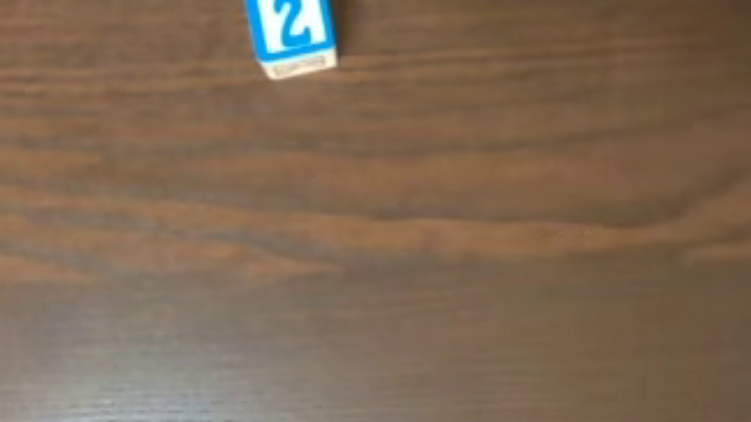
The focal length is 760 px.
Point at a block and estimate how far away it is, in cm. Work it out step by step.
Location: (288, 10)
Endpoints: (253, 34), (330, 18)
Span in pixels = √((330 − 253)² + (34 − 18)²) = 79 px
True span ≈ 2.9 cm
Distance = focal length × true span ÷ span in pixels = 760 × 2.9 ÷ 79 = 27.9 cm
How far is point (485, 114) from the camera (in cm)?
30.7
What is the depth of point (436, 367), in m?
0.32
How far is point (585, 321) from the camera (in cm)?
31.0
